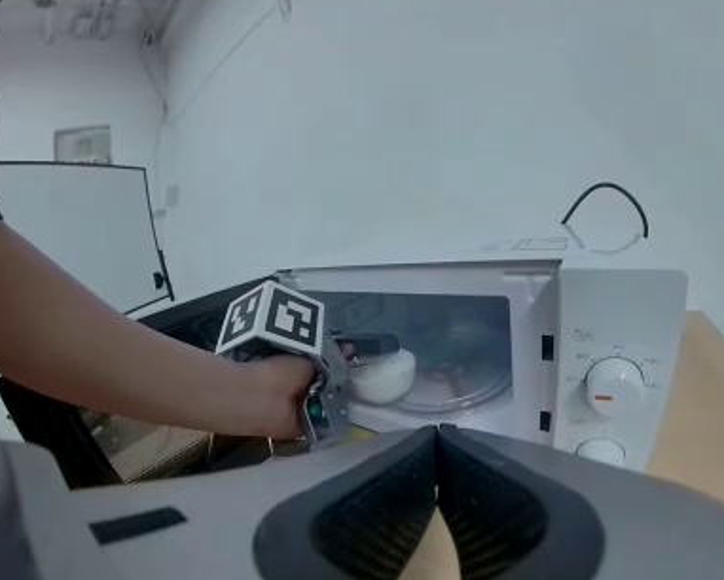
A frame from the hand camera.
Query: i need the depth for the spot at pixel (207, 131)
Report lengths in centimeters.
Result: 152.6 cm.
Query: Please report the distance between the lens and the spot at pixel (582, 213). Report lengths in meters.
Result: 0.526 m.
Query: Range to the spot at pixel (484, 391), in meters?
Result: 0.333 m.
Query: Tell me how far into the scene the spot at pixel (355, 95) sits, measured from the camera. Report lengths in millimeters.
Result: 840 mm.
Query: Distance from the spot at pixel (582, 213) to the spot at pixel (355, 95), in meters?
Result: 0.780 m.
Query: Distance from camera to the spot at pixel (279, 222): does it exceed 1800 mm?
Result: No.
